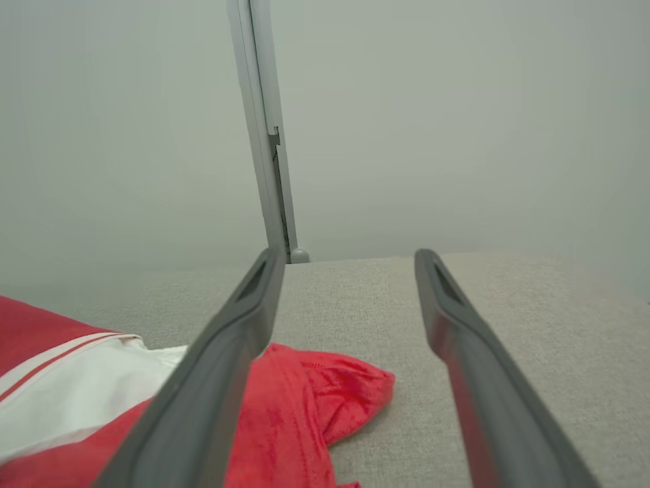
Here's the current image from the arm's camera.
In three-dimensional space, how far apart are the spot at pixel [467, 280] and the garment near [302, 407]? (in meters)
I'd say 0.245 m.
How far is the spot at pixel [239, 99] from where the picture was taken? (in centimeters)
About 61.5 cm.
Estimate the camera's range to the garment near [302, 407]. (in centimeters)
I'd say 19.3 cm.
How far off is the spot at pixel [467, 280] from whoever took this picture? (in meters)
About 0.359 m.
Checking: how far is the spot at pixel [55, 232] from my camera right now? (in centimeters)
Roughly 75.3 cm from the viewpoint.
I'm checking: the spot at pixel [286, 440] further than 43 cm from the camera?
no
